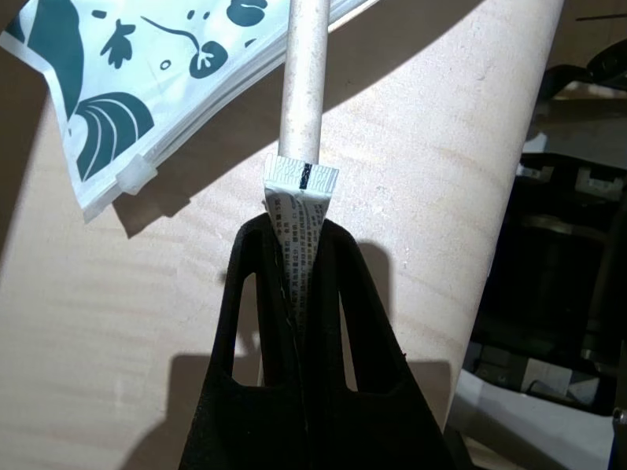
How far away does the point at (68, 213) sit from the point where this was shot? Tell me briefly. Somewhere near 21.4 centimetres.
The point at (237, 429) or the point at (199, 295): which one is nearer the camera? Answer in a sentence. That would be the point at (237, 429).
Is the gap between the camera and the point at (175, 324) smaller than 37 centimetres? yep
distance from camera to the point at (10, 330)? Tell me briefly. 21.0 centimetres or so.
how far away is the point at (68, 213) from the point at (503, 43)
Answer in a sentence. They're about 19.9 centimetres apart.
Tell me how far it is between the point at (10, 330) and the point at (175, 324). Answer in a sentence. It's about 7.5 centimetres.
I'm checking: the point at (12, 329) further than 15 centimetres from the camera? yep
